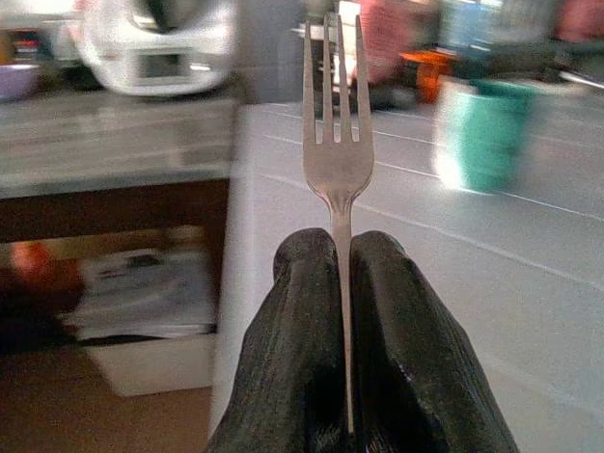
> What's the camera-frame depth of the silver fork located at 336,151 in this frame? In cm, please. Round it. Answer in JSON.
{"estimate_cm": 12}
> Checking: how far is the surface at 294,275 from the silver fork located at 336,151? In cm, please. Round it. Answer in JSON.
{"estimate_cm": 6}
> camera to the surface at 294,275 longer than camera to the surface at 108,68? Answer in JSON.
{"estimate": false}
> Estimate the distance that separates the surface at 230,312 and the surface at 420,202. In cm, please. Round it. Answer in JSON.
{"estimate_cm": 20}
